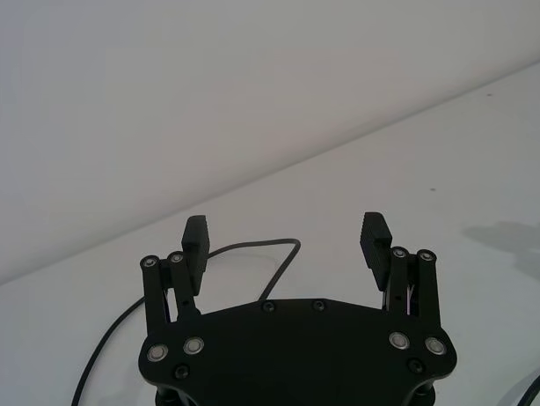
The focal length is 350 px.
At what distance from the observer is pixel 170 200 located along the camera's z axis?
1.627ft

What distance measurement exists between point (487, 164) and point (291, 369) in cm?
49.1

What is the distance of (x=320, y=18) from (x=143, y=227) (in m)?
0.398

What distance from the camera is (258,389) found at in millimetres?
95

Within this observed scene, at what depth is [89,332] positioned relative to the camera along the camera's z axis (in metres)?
0.395

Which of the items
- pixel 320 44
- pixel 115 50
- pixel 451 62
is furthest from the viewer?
pixel 451 62

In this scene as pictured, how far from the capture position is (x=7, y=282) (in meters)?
0.453

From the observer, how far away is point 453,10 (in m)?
0.579

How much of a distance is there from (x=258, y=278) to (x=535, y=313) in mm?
264

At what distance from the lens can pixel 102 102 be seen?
0.413m

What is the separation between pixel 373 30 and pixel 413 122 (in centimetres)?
17.8

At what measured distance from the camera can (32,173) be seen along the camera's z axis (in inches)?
16.04

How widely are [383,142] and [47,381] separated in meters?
0.557

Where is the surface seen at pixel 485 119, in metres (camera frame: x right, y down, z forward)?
(0.364, -0.141, 0.575)

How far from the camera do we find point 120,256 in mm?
474

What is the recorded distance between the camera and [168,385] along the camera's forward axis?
0.320 ft

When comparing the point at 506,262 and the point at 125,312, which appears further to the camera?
the point at 125,312

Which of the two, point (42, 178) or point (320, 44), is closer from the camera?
point (42, 178)

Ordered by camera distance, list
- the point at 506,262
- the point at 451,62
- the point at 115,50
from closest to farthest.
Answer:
the point at 506,262 → the point at 115,50 → the point at 451,62

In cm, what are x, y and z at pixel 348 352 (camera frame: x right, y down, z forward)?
(2.4, 4.5, 10.4)

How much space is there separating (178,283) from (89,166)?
35.0cm

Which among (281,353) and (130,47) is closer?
(281,353)

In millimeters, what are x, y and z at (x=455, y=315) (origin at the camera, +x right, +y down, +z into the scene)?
(159, 96, 292)
